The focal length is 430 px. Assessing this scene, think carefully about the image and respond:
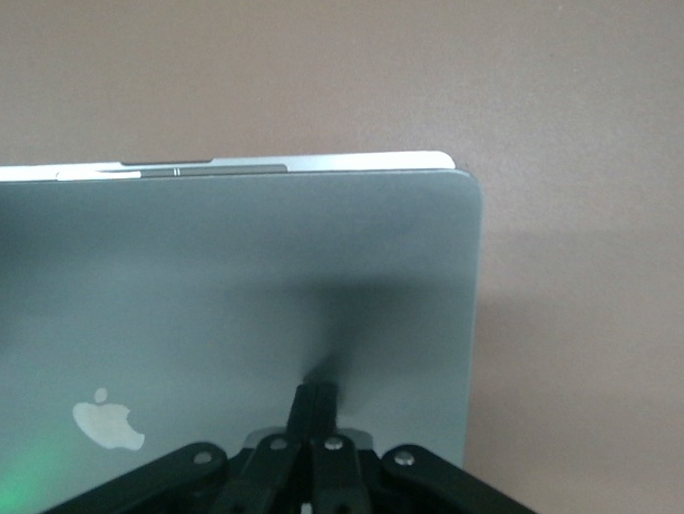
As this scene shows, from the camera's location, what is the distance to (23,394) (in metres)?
0.181

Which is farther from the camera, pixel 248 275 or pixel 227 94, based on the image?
pixel 227 94

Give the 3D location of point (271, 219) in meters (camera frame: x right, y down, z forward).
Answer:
(-0.024, -0.013, 0.149)

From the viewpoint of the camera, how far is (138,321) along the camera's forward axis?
16.6 cm

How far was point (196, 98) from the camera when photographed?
239mm

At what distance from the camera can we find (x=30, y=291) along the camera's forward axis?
16.6 centimetres

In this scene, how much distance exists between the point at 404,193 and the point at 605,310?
0.434 feet

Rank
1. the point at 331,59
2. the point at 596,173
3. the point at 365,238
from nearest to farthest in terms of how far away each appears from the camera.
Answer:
the point at 365,238 → the point at 596,173 → the point at 331,59

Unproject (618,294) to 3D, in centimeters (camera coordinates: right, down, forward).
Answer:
(13.4, 1.8, 20.5)

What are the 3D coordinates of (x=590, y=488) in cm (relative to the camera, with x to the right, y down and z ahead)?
(12.3, 11.4, 20.9)

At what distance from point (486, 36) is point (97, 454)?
0.267 metres

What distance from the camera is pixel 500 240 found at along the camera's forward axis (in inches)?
8.40

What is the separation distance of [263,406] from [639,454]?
182 mm

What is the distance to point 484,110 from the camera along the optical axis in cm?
21.4

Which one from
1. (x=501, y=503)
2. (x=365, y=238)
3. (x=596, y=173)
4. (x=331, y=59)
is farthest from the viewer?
(x=331, y=59)

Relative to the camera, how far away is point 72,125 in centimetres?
25.1

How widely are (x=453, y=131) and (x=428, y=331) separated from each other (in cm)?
11.1

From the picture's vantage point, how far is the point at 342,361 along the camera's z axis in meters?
0.164

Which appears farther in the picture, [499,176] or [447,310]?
[499,176]

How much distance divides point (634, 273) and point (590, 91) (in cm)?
9.0

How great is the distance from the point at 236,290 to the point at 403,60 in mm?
147

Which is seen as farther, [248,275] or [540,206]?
[540,206]

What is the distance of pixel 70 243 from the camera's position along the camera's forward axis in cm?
15.9
